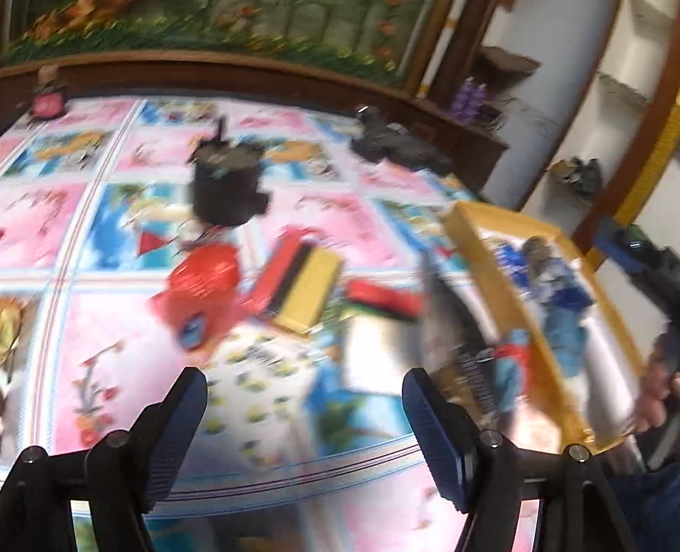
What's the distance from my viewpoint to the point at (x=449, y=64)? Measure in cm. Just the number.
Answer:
133.2
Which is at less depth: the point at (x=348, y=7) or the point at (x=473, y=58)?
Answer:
point at (x=348, y=7)
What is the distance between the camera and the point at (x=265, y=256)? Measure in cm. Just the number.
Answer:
26.0
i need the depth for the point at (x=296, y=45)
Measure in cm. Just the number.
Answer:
106.6
